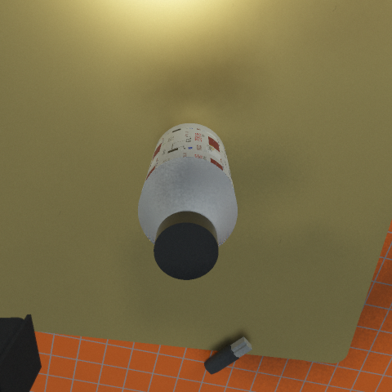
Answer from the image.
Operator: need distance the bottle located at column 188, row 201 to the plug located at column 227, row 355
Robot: 0.230 m.
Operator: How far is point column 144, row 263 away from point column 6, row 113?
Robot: 0.160 m.
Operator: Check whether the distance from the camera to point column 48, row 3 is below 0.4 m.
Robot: Yes.
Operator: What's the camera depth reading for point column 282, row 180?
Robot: 0.355 m.
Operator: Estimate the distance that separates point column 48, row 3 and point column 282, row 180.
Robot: 0.210 m.
